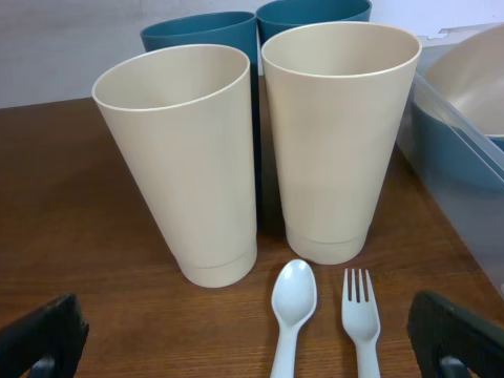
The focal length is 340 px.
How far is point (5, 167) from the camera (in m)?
0.459
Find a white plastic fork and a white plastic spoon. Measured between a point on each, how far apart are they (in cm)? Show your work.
White plastic fork: at (359, 306), depth ≈ 24.7 cm
White plastic spoon: at (294, 293), depth ≈ 25.7 cm
Difference in the image plane ≈ 4.7 cm
Depth difference = 25.7 - 24.7 = 1.0 cm
Total distance = √(difference in the image plane² + depth difference²) = √(4.7² + 1.0²) = 4.8 cm
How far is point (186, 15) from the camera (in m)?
0.536
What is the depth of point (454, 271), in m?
0.266
